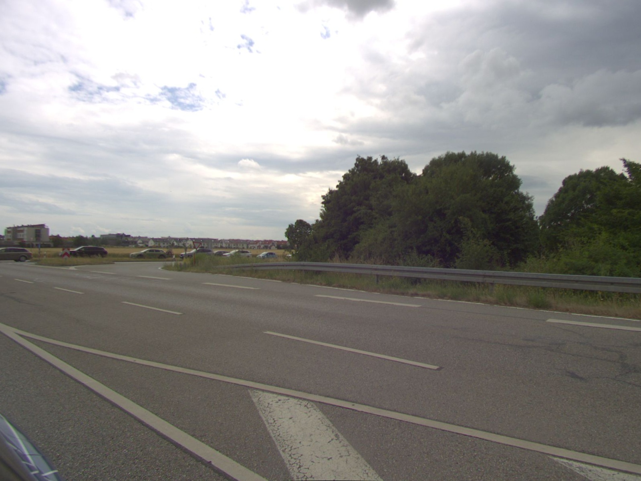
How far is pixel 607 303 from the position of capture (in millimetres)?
8055

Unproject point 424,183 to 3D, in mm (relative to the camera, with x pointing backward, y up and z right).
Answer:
(-21757, 3030, 5725)

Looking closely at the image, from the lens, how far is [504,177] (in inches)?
1166

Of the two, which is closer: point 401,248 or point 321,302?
point 321,302

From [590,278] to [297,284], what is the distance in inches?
372

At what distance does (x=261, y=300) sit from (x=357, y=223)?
18822 mm

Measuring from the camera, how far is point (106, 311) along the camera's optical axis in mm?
9424

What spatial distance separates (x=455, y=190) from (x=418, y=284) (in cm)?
640

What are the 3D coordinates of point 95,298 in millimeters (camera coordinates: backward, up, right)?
(-11962, -1640, -6579)

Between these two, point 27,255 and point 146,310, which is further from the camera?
point 27,255

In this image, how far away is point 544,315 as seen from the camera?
7.81 meters

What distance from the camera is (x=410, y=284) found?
1246 centimetres

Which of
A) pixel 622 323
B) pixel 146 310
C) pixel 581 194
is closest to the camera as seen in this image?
pixel 622 323

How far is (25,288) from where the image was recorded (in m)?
15.0

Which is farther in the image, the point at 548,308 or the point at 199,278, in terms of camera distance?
the point at 199,278

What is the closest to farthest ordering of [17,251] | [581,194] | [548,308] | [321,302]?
[548,308]
[321,302]
[581,194]
[17,251]

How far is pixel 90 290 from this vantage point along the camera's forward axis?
557 inches

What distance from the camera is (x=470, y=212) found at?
1740 centimetres

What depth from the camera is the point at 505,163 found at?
30.4 metres

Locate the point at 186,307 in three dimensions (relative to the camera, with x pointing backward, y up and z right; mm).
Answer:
(-9807, -1570, -3219)

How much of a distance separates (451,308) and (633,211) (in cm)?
1066

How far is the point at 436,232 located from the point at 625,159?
344 inches

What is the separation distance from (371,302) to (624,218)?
1248 centimetres
